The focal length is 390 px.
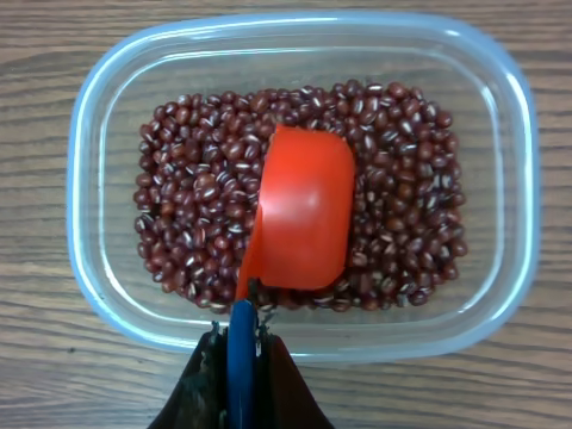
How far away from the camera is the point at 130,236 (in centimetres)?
20.1

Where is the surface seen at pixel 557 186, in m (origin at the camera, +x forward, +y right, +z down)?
(0.205, 0.136, -0.014)

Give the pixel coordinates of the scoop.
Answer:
[300, 215]

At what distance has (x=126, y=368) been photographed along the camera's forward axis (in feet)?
0.65

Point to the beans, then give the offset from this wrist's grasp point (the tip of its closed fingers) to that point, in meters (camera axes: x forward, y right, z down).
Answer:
[414,179], offset (0.069, 0.060, -0.049)

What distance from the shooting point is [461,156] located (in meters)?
0.20

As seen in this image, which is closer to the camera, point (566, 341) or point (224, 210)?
point (224, 210)

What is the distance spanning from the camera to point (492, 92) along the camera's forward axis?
8.01 inches

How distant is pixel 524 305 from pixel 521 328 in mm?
11

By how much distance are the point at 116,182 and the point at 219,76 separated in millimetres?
79

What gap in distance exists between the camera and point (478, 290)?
19.9 centimetres

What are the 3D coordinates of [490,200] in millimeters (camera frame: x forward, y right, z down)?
(204, 103, -7)

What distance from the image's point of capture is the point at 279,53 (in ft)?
0.65

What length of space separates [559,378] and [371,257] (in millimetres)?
125

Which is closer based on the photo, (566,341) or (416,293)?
(416,293)

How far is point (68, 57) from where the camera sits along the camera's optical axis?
204 mm

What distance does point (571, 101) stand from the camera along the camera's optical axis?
0.21 m

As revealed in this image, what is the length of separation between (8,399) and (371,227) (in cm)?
21.2

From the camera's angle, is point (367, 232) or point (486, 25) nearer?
point (367, 232)
